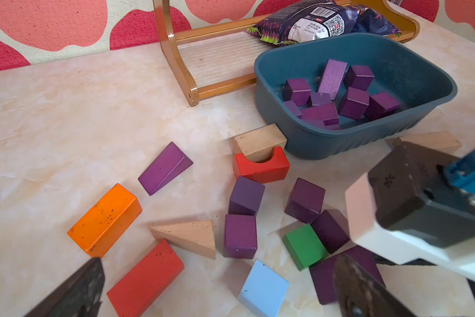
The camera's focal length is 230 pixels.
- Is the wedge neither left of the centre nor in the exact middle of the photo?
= no
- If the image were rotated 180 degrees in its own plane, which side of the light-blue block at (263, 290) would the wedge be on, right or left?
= right
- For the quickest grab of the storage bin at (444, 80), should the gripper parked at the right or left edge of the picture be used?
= right
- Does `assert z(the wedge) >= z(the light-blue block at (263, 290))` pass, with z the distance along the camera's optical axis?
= yes
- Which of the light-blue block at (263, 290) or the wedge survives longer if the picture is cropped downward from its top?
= the light-blue block
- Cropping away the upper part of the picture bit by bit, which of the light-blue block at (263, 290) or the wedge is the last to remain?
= the light-blue block
